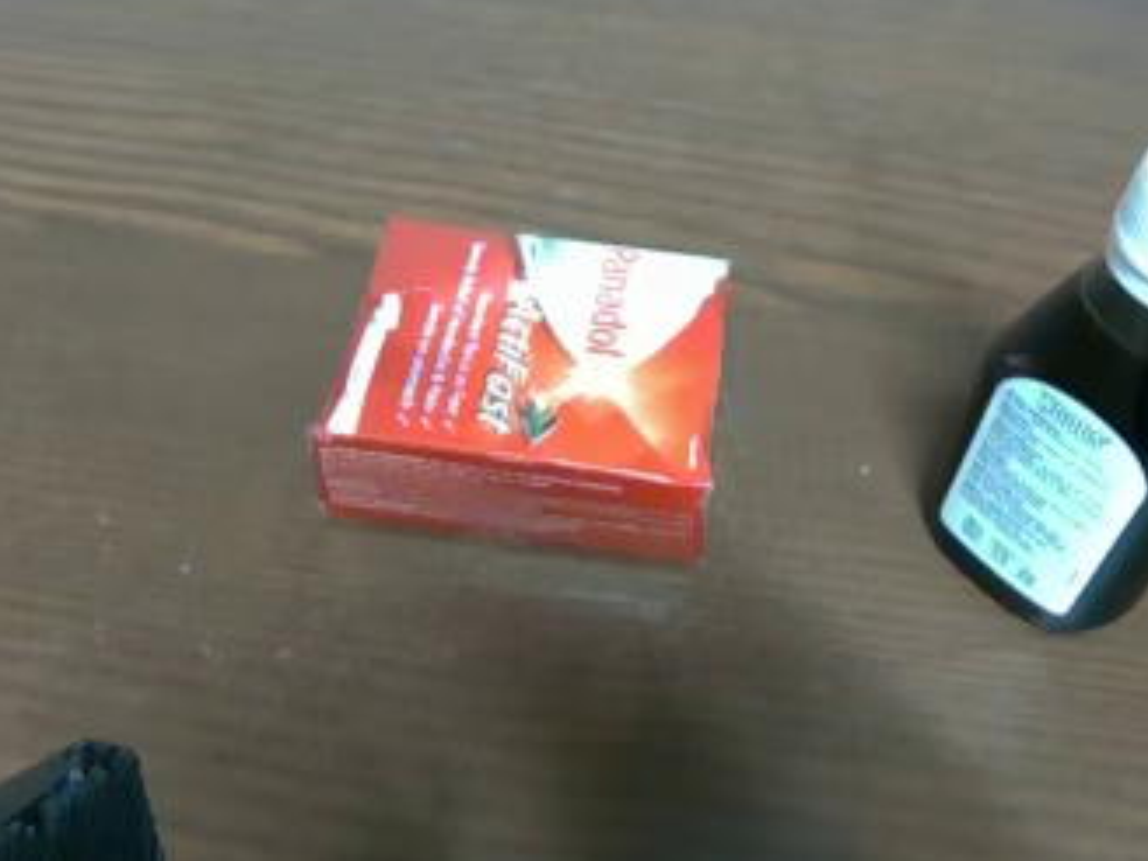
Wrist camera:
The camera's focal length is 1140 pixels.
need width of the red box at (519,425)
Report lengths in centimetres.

about 8.0 cm

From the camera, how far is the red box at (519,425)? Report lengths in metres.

about 0.242 m

